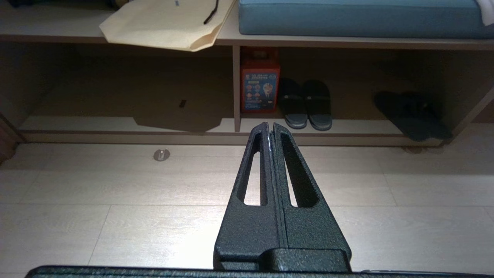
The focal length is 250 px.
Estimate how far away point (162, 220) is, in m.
0.761
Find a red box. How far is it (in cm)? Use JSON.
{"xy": [260, 83], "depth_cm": 88.7}
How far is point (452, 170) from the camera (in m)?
0.914
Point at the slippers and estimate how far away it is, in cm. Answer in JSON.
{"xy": [412, 115], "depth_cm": 94.8}
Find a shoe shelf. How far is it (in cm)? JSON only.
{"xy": [236, 92], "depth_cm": 78.2}
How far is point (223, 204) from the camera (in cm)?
78.8
